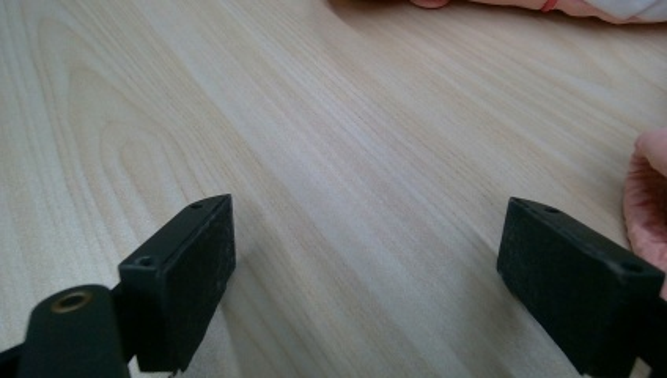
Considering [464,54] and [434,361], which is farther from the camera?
[464,54]

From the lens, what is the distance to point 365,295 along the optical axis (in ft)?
0.32

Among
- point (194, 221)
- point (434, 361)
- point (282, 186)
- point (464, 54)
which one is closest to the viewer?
point (194, 221)

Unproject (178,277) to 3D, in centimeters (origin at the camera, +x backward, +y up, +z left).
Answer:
(-5.7, -1.5, 2.6)

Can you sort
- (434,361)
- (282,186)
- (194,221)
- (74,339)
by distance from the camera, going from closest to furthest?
(74,339) → (194,221) → (434,361) → (282,186)

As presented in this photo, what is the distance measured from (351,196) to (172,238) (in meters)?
0.06

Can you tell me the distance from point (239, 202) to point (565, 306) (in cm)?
9.1

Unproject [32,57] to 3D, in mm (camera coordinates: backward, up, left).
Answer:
(-149, 57, 131)

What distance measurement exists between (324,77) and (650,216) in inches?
4.71

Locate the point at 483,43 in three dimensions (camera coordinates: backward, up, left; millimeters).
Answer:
(-151, 64, -67)

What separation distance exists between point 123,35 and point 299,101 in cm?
9.2

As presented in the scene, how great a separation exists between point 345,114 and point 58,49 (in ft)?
0.43

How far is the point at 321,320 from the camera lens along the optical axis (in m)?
0.10

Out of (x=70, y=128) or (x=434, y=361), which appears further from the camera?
(x=70, y=128)

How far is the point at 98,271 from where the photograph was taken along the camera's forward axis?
10.2 cm

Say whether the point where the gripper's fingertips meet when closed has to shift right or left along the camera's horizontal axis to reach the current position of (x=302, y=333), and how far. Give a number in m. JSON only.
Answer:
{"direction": "left", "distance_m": 0.017}

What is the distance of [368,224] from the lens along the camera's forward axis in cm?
10.9

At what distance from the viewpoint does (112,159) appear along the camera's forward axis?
12.2 cm

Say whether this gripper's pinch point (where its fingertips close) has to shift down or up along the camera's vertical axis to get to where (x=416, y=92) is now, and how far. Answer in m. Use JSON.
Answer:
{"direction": "up", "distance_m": 0.045}

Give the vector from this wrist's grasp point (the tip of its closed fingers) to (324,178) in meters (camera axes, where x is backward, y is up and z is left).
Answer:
(-0.005, 0.010, 0.012)

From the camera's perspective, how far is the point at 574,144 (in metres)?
0.12

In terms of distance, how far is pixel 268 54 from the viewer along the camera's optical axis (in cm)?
14.7

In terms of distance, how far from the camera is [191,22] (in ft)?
0.52

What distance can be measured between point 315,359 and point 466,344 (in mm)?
41

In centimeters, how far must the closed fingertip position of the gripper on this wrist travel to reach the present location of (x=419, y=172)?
2.5

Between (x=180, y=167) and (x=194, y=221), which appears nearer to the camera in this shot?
(x=194, y=221)

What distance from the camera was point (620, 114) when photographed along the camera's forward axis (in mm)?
131
